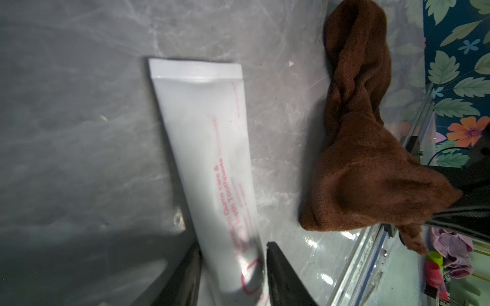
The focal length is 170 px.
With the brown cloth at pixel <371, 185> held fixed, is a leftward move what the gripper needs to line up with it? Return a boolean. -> False
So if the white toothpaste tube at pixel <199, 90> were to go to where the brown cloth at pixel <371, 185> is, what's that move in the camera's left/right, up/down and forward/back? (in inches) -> Right: 4.4 inches, down: 2.0 inches, forward: 1.3 inches
